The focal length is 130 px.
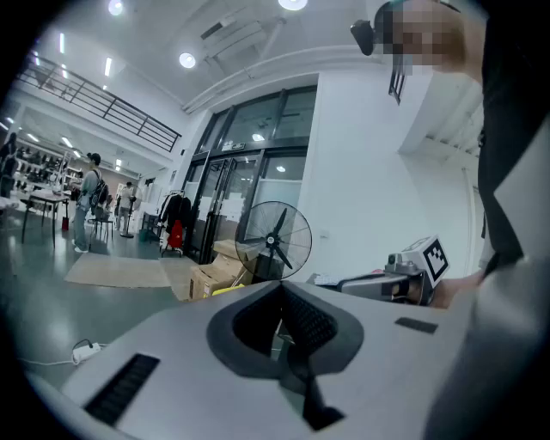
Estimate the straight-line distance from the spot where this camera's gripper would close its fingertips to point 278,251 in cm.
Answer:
115.6

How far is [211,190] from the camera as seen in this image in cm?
267.6

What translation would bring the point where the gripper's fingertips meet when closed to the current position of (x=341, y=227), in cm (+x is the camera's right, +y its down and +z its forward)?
(67.9, 3.9, 119.6)

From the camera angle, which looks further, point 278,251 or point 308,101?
point 308,101

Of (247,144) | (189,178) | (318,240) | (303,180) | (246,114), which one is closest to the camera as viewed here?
(318,240)

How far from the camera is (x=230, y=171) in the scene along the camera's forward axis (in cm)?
252.9

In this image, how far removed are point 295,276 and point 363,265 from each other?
29.40 inches

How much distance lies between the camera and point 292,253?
1.26 meters

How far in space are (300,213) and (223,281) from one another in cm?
108.7

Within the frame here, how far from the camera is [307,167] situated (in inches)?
61.34

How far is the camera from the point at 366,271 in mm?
1123

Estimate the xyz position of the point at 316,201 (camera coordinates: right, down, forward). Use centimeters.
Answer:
(45.2, -19.8, 145.2)

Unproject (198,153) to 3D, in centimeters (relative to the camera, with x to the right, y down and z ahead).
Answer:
(-234.3, -193.3, 325.2)

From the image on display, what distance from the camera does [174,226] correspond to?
2.35 m

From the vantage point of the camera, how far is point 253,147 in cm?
230.0

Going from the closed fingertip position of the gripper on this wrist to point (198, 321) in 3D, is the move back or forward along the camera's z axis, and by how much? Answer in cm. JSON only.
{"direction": "back", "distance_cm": 6.5}

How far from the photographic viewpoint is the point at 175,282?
1556 mm

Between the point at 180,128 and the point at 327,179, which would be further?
the point at 180,128

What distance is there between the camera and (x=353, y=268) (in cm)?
118.2

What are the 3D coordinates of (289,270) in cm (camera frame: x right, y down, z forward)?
(12.0, 53.0, 127.3)

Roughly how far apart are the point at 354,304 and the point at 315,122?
219.2 cm

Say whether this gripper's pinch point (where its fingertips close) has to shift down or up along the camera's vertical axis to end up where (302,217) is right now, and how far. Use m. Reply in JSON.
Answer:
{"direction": "up", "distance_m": 0.061}

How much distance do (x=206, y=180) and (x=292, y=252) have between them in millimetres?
2762

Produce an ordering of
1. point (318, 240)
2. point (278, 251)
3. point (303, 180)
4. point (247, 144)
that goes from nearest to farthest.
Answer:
point (278, 251) < point (318, 240) < point (303, 180) < point (247, 144)

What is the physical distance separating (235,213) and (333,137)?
1.96 meters

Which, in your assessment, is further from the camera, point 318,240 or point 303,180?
point 303,180

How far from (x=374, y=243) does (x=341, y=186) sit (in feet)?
2.32
